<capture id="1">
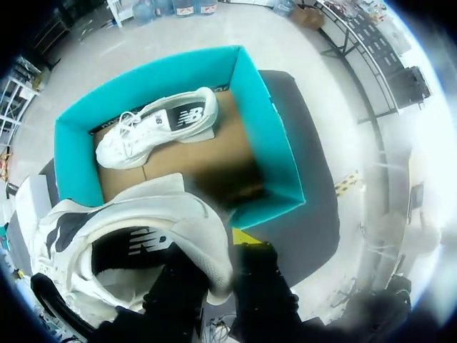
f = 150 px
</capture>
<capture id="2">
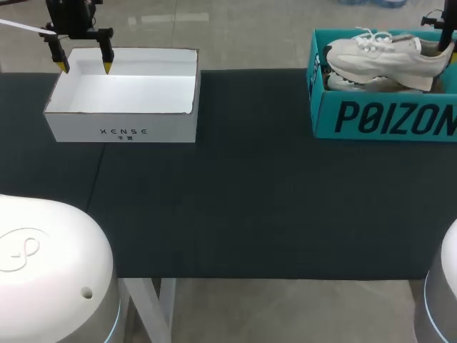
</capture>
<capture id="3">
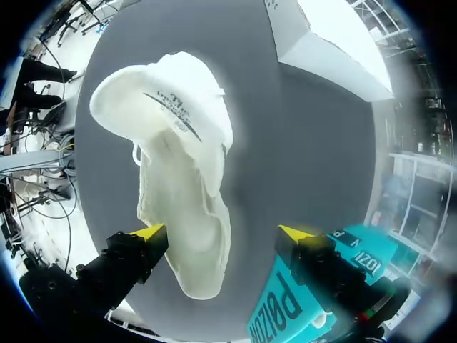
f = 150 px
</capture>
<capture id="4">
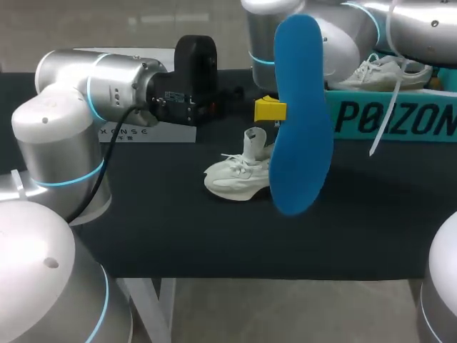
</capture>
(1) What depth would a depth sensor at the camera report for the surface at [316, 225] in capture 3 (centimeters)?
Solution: About 25.1 centimeters from the camera.
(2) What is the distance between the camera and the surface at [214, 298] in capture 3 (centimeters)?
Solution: It's roughly 26.0 centimeters from the lens.
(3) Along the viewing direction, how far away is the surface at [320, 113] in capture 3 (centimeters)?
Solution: Approximately 21.6 centimeters.
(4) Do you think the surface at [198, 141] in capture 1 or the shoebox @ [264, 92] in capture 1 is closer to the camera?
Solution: The shoebox @ [264, 92] in capture 1 is closest.
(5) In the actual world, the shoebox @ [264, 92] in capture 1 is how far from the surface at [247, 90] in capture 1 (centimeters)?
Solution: Estimated: 6.3 centimeters.
